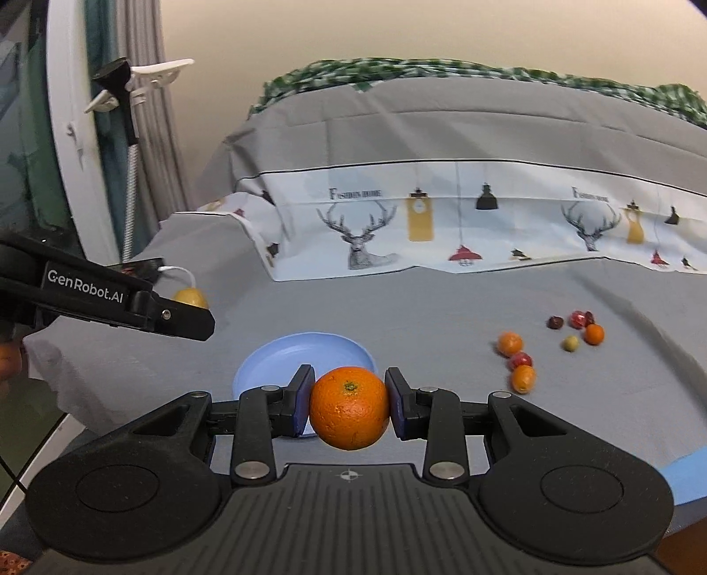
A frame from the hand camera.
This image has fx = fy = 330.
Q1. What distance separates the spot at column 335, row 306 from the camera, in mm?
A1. 618 mm

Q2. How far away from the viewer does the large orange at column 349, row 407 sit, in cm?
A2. 10.9 cm

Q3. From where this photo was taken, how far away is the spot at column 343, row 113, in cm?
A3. 71.9 cm

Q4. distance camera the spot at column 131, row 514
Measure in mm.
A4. 37 mm

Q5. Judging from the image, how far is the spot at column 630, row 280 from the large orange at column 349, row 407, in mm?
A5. 767 mm

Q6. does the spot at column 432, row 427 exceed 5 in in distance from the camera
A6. no

